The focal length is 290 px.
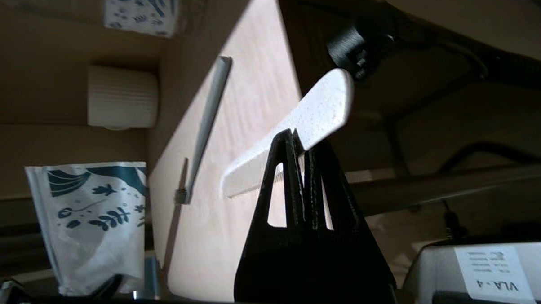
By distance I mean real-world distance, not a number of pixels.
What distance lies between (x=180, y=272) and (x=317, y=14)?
34.8 cm

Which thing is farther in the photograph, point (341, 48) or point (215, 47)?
point (215, 47)

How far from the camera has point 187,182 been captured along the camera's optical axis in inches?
13.38

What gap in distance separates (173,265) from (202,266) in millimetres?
130

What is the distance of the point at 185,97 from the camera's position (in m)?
0.35

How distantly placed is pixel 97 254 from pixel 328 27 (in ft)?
1.22

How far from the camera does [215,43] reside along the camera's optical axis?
27.0 centimetres

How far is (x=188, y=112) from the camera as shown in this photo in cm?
34.5

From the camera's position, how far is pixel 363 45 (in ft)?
0.60

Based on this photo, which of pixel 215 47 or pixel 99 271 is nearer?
pixel 215 47

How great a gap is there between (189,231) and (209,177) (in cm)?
9.5

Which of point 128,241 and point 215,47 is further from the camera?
point 128,241

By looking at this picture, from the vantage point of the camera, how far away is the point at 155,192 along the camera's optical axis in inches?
20.48

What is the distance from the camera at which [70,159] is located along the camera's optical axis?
21.09 inches

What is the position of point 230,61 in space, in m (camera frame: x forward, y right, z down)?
(0.243, -0.034, -0.076)

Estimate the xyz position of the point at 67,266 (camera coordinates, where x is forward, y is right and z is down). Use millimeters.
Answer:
(350, -245, 138)

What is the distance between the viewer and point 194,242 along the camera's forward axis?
0.33 meters

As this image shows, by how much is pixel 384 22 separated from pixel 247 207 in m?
0.16

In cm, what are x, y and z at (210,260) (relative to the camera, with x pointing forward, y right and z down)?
(29.3, -6.1, 10.9)

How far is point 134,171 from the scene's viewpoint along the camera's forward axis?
1.192 ft

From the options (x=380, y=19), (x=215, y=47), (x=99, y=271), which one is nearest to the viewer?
(x=380, y=19)

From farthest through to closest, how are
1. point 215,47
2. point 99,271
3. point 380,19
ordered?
point 99,271
point 215,47
point 380,19

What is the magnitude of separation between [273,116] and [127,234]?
286mm
